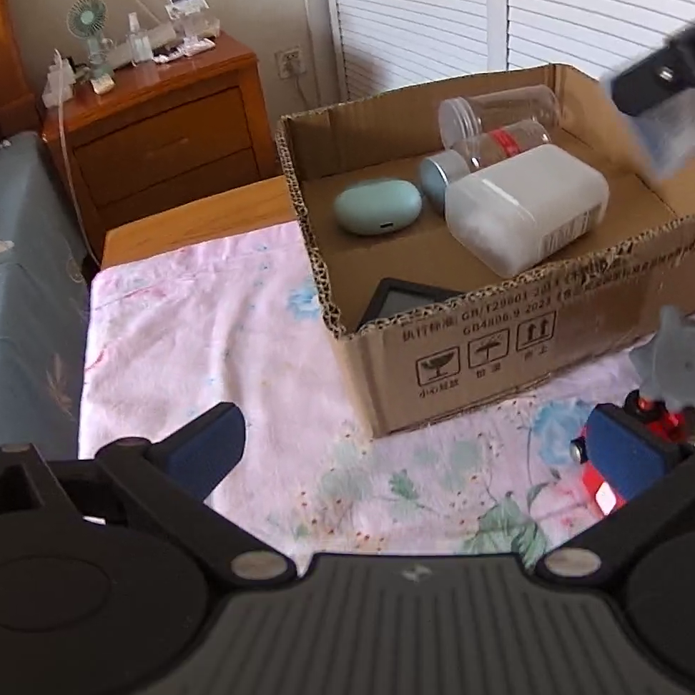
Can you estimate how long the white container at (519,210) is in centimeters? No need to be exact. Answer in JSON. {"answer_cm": 9}
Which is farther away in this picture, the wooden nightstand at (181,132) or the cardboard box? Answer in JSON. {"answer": "wooden nightstand"}
